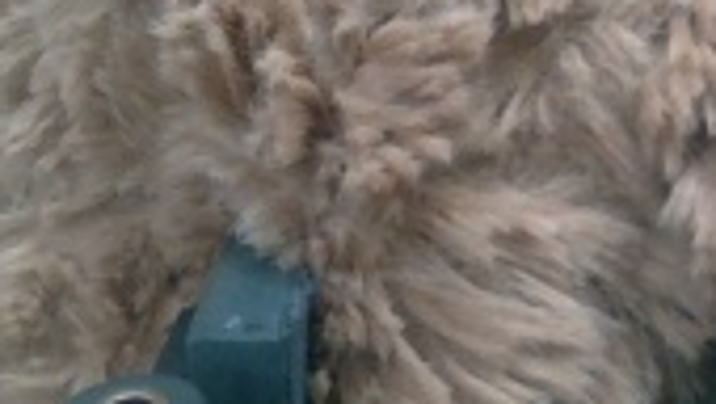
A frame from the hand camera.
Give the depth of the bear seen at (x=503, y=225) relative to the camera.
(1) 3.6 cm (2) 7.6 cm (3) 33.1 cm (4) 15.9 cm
2
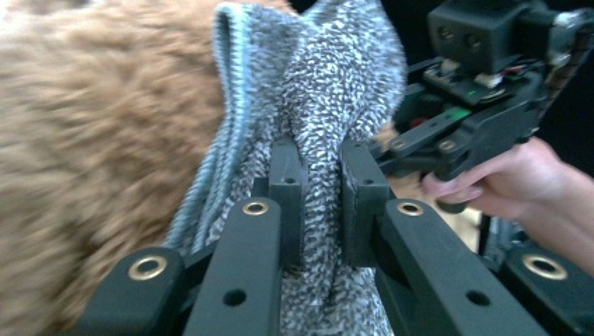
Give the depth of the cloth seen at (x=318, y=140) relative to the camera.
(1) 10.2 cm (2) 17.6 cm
1
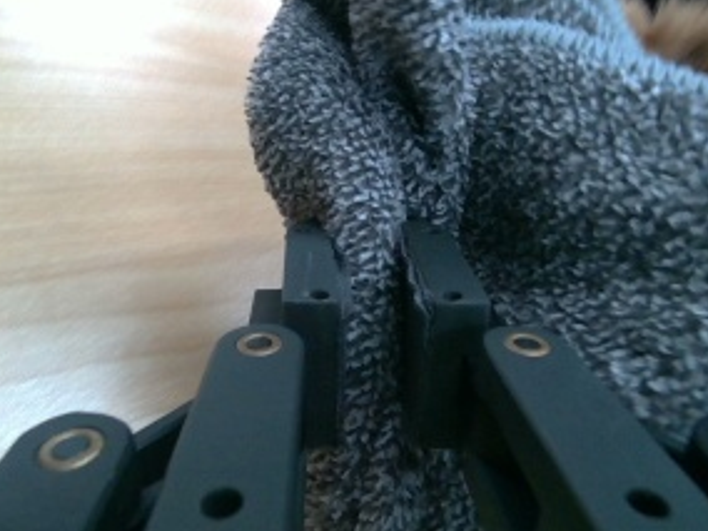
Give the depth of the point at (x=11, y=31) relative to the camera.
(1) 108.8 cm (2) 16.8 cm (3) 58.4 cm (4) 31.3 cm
2
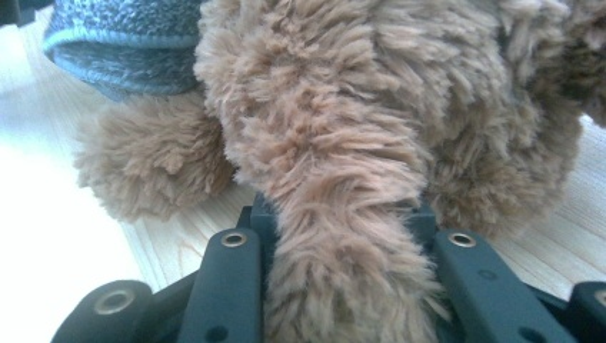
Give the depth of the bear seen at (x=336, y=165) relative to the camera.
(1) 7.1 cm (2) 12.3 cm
1
